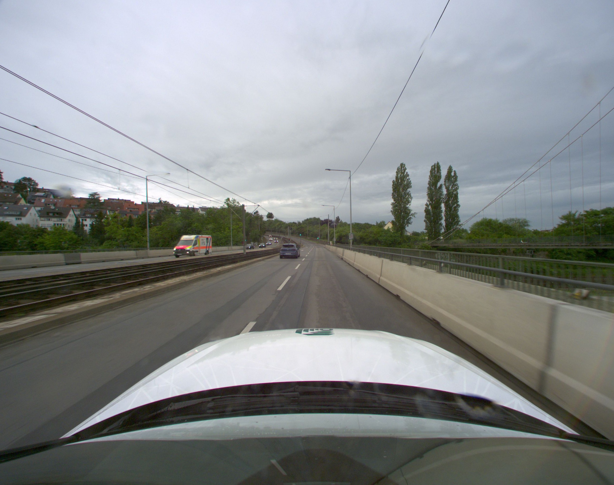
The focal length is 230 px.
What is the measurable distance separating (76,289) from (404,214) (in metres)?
77.3

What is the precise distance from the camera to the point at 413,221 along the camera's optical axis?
7500 cm

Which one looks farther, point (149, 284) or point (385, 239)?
point (385, 239)

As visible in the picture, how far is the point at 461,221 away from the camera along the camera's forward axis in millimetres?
70220

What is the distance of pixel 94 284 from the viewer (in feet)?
28.6

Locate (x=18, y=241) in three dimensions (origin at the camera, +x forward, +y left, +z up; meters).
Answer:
(74.33, 94.87, -0.20)

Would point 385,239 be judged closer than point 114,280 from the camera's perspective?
No

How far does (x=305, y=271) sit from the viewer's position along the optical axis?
12.5 m

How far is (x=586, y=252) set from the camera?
66173 mm

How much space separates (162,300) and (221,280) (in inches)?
125

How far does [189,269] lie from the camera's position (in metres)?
14.3

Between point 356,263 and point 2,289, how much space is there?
14.5 m

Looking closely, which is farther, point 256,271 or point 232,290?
point 256,271

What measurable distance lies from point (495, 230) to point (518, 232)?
21.8 ft

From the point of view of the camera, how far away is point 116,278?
383 inches

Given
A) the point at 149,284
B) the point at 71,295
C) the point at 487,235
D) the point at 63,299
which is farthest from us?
the point at 487,235

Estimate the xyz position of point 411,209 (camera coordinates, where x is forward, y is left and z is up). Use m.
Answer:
(72.71, -31.64, 9.96)

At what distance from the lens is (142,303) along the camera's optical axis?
6010 mm

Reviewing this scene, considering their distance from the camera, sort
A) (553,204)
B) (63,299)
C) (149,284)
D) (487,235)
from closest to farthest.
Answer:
(63,299)
(149,284)
(553,204)
(487,235)

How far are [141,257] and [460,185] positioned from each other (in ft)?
268

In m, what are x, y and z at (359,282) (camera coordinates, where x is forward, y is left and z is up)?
(8.65, -1.83, -1.54)

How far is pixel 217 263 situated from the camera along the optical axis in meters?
18.1

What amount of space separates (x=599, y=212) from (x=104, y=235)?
158m
